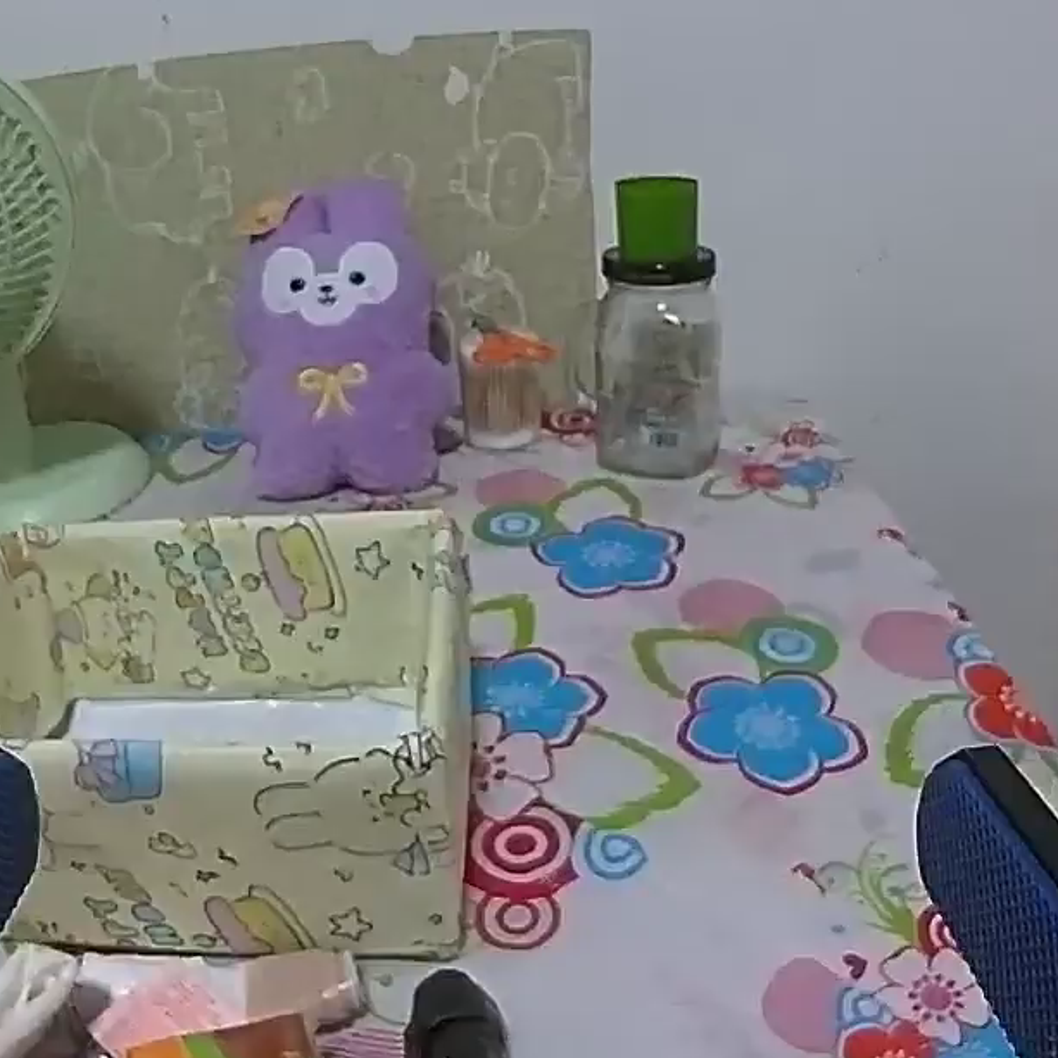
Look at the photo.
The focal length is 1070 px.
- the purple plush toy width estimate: 125 millimetres.
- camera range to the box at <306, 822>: 299 millimetres.
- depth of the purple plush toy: 666 millimetres.
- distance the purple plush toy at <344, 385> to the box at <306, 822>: 398 millimetres.
